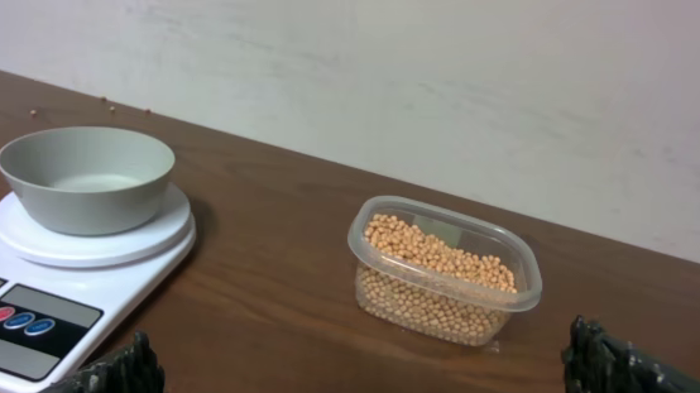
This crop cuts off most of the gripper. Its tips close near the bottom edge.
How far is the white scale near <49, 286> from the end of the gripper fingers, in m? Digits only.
0.280

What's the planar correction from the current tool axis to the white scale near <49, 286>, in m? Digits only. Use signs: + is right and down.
-0.211, 0.084

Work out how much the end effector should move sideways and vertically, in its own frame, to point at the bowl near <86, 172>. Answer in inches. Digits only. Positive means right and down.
-9.5, 1.5

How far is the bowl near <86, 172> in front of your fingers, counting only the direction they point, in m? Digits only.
0.277

